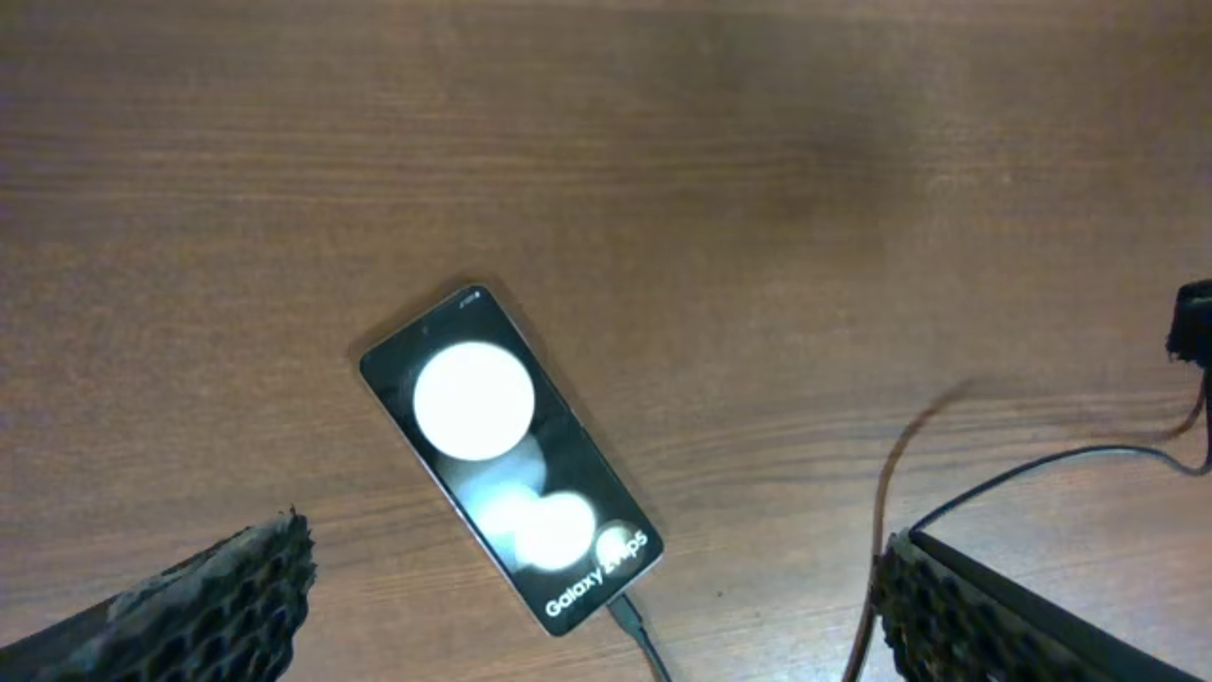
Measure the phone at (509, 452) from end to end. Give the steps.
True span ≈ 16.3 cm
Endpoints: (418, 320), (610, 599)
Apparent span = √((610 - 418)² + (599 - 320)²) = 339 px
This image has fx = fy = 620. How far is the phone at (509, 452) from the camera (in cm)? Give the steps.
Distance from the camera = focal length × true span / apparent span = 620 × 16.3 / 339 = 29.8 cm
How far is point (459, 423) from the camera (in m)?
0.289
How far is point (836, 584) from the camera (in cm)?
33.3
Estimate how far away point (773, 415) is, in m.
0.333
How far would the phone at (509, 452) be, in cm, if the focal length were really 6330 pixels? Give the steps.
Distance from the camera = focal length × true span / apparent span = 6330 × 16.3 / 339 = 304.4 cm
